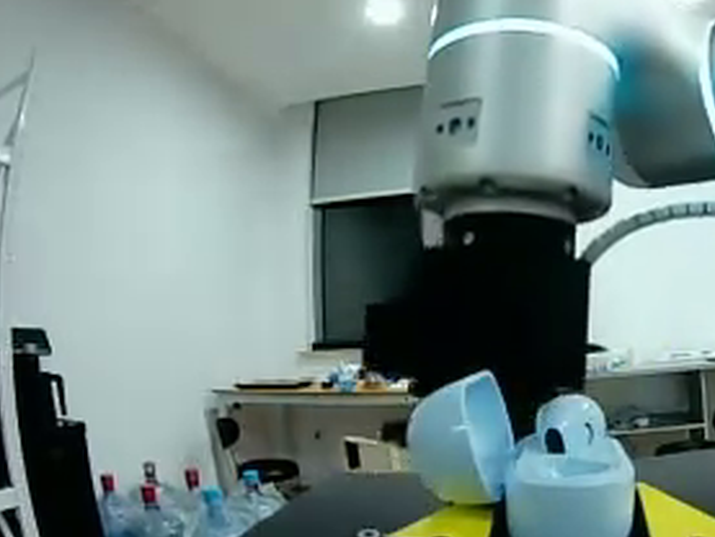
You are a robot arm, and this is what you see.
(1) Can you measure the spot at pixel (713, 107) to the spot at pixel (618, 308) (meters)? Use a full sentence.
Solution: The straight-line distance between the spot at pixel (713, 107) and the spot at pixel (618, 308) is 2.78 metres.
(2) Find the depth of the spot at pixel (623, 269). In meters, please. Use a full sentence.
Solution: The spot at pixel (623, 269) has a depth from the camera of 2.72 metres.
(3) For the spot at pixel (674, 163) and the spot at pixel (189, 274), which is farther from the camera? Use a full sentence.
Solution: Measured from the camera, the farther of the spot at pixel (674, 163) and the spot at pixel (189, 274) is the spot at pixel (189, 274).
(4) What's the camera's distance to the spot at pixel (713, 107) (meters)? Use a full sentence.
Solution: From the lens, the spot at pixel (713, 107) is about 0.21 metres away.
(5) dist the spot at pixel (623, 269) to the spot at pixel (674, 163) (meters)? Use a full sentence.
Solution: The straight-line distance between the spot at pixel (623, 269) and the spot at pixel (674, 163) is 2.79 metres.
(6) How far does the spot at pixel (618, 308) lie from the point of view of this shot (meters)? Use a full sentence.
Solution: Looking through the camera, the spot at pixel (618, 308) is about 2.69 metres away.
(7) How far back from the lens is the spot at pixel (556, 520) (meters)? Use a full sentence.
Solution: From where the picture was taken, the spot at pixel (556, 520) is about 0.09 metres away.
